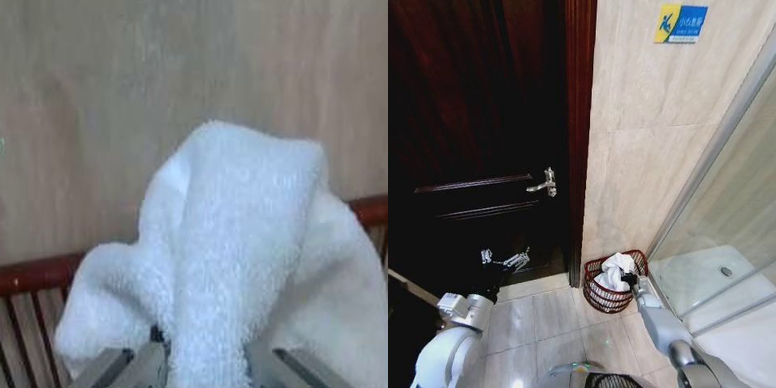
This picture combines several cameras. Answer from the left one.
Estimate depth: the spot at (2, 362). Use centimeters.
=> Close to 34.5 centimeters.
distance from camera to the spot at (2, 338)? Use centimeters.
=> It's 34.2 centimeters away.
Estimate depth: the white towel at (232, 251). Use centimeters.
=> It's 18.5 centimeters away.
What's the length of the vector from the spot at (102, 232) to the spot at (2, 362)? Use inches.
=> I'd say 4.5 inches.
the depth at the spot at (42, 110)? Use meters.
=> Around 0.270 meters.
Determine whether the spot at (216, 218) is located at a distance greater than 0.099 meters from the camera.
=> Yes.
